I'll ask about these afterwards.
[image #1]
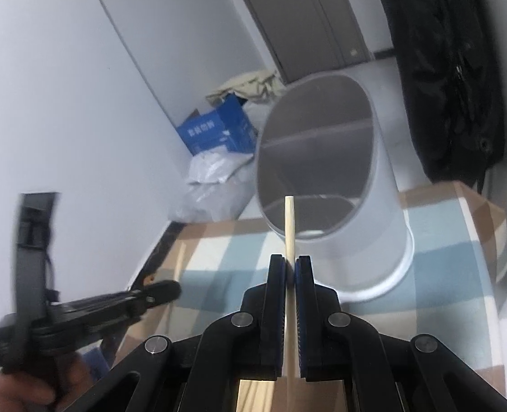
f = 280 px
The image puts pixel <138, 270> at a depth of 1140 mm.
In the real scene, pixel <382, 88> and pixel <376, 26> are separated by 822 mm, point to point.
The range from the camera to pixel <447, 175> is 396 mm.
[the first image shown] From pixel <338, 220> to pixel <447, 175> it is 348 mm.
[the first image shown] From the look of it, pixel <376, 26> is 1785 mm from the camera.
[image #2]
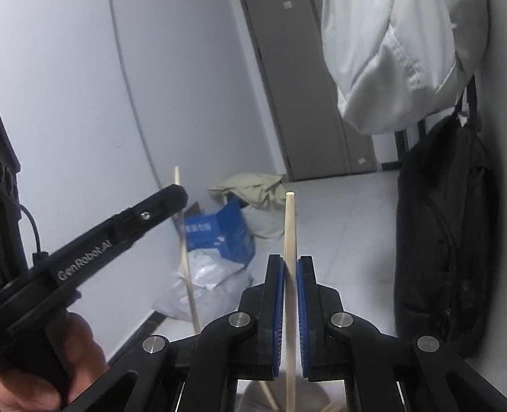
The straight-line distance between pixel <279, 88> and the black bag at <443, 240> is 2345 mm.
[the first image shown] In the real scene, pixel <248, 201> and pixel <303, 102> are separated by 1031 mm, point to point.
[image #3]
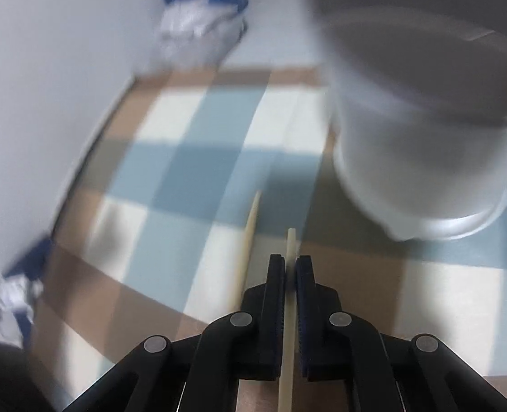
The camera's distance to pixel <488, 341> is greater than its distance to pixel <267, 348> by 33 mm.
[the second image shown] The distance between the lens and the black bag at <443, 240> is 267 mm.
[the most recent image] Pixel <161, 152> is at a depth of 250 mm.
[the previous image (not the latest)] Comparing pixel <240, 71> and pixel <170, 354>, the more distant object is pixel <240, 71>.
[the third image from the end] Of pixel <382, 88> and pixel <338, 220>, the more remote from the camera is pixel <382, 88>.
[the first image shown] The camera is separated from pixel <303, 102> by 230 mm.
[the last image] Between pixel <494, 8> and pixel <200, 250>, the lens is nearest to pixel <494, 8>.
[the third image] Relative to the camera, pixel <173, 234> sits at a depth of 209 mm.
